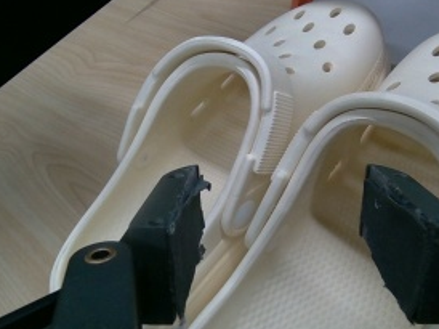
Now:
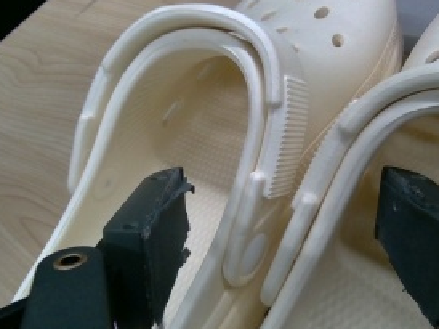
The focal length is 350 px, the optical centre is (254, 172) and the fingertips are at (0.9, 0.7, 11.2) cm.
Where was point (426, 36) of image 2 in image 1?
[397, 69]
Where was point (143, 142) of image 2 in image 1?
[174, 130]
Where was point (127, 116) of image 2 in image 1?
[165, 109]
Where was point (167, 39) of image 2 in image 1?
[199, 58]
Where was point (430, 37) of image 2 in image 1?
[398, 70]
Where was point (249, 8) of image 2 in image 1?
[266, 35]
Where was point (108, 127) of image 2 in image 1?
[151, 116]
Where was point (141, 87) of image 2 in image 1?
[178, 90]
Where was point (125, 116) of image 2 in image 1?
[164, 109]
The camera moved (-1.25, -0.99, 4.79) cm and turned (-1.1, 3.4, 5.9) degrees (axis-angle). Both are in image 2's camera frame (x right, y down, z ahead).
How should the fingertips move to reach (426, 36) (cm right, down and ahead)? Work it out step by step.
Match in image 1: (397, 69)
Lens distortion: small
Corrected for the turn = (397, 69) rotated by (1.1, -3.4, -5.9) degrees = (363, 51)
Disparity in x = 363 - 426 = -63 px
Pixels from centre = 363 - 254 = 109 px
Depth = (focal length · move right - pixels from centre · move ahead) / disparity = (350 · (-1.25) - 109 · 4.79) / (-63) = (-437.5 - 522.11) / (-63) = -959.61 / (-63) = 15.2 cm
Right of the camera ≈ 7.6 cm
Down from the camera ≈ -6.0 cm
From the fingertips = (right, down, depth) - fingertips = (7.6, -6.0, 15.2) - (0.9, 0.7, 11.2) = (6.7, -6.7, 4.0) cm
Would the fingertips close on that exact spot? no
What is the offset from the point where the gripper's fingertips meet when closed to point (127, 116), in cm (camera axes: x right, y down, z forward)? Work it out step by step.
Match in image 1: (165, 109)
Lens distortion: small
Corrected for the turn = (165, 109) rotated by (1.1, -3.4, -5.9) degrees = (136, 112)
Disparity in x = 136 - 127 = 9 px, too small to triangulate
Estimated depth ≈ 14.3 cm
Right of the camera = (x - centre x) · depth / focal length = (127 - 254) · 14.3 / 350 = -5.2 cm
Down from the camera = (y - centre y) · depth / focal length = (116 - 172) · 14.3 / 350 = -2.3 cm
From the fingertips = (right, down, depth) - fingertips = (-5.2, -2.3, 14.3) - (0.9, 0.7, 11.2) = (-6.1, -3.0, 3.1) cm
Would the fingertips close on that exact spot? no
